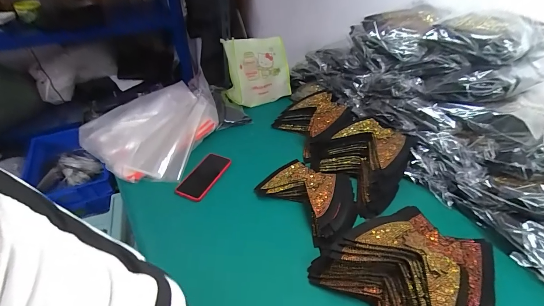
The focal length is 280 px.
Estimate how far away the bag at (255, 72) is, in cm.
105.3
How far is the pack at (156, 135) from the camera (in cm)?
88.5
